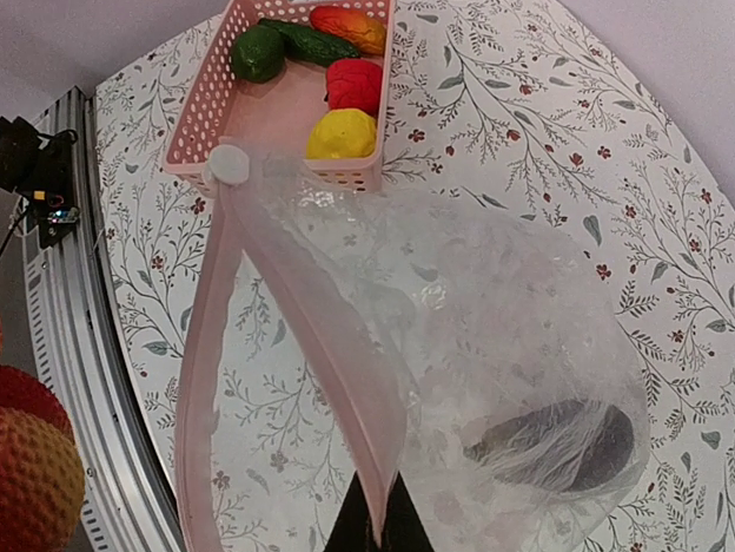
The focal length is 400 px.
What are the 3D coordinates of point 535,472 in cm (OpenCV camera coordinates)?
(14.3, 16.8, 29.5)

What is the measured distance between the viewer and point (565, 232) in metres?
0.36

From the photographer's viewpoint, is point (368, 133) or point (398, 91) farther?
point (398, 91)

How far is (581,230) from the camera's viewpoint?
35.7 cm

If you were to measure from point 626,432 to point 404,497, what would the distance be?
1.101 feet

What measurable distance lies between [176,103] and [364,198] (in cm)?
31.5

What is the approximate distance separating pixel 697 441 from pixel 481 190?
13.57 inches

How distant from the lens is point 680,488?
0.27 m

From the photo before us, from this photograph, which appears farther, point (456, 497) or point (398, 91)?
point (398, 91)

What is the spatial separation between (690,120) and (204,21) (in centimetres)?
72.2

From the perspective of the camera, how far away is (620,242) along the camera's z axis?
1.143ft

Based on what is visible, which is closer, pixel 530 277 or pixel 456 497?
pixel 456 497

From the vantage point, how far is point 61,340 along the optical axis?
0.39 m

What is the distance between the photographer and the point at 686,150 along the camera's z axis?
36.9cm

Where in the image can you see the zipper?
(335,372)

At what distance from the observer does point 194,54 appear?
496 millimetres

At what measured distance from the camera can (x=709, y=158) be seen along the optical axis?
0.36 meters

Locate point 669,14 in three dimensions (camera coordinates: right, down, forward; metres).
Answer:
(0.354, -0.307, 0.307)
